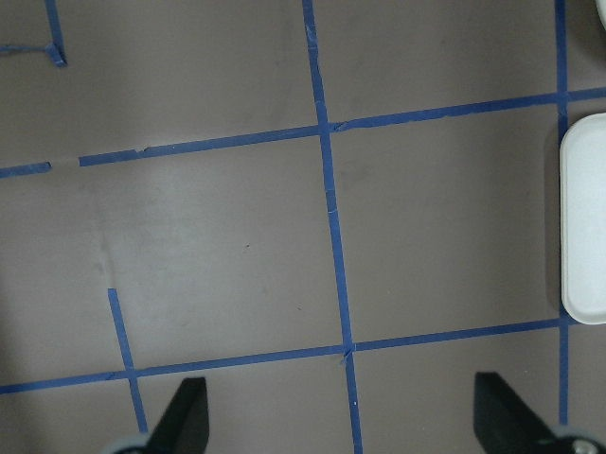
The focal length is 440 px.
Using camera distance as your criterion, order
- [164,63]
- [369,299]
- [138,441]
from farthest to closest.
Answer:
[138,441] > [369,299] > [164,63]

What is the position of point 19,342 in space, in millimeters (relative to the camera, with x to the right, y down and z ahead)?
(-318, 129, 488)

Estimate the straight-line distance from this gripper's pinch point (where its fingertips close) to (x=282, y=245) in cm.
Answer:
31.0

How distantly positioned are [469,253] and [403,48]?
8.63 inches

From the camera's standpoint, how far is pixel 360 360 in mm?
493

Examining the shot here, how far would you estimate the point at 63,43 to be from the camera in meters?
0.423

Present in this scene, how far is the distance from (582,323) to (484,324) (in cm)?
10.3

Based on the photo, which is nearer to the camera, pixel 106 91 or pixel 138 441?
pixel 106 91

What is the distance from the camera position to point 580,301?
0.476 metres

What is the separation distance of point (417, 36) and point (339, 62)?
78mm

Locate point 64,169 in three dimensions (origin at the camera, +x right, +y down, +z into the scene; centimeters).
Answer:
(-24.5, -5.8, 44.8)

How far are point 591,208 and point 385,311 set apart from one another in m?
0.238

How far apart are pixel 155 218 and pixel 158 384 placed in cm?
19.2

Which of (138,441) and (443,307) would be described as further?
(138,441)

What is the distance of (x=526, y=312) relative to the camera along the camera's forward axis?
481 millimetres

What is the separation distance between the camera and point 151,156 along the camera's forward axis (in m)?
0.446

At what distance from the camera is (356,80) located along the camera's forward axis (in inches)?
16.99

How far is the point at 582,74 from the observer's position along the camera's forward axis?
43.0 cm

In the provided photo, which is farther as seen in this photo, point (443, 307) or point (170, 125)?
point (443, 307)

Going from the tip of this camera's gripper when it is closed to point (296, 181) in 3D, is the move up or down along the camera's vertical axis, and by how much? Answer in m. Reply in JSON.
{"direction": "up", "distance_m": 0.105}

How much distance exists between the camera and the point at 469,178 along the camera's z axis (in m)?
0.451

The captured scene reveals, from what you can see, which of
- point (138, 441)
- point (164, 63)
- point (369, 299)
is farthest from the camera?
point (138, 441)

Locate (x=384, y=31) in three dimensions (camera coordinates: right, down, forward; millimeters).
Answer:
(77, -188, 422)

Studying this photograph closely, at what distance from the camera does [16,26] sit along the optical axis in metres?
0.420

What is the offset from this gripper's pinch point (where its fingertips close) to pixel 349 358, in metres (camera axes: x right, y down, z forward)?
(0.038, 0.090, 0.332)

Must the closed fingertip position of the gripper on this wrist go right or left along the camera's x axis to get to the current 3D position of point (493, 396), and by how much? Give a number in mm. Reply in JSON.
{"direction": "right", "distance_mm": 44}

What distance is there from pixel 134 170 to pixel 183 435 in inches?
14.85
